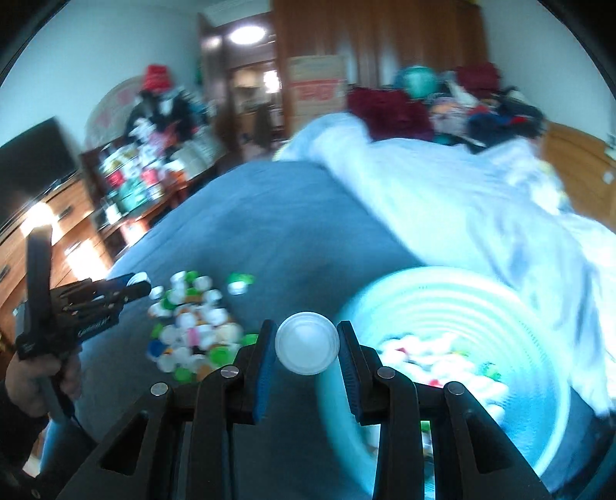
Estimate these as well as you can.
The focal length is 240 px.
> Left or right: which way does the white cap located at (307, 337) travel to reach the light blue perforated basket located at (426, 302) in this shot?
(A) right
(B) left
(A) right
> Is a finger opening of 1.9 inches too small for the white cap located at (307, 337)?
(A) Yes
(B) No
(B) No
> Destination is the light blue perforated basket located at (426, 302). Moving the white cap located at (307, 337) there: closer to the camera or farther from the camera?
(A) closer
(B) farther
(B) farther
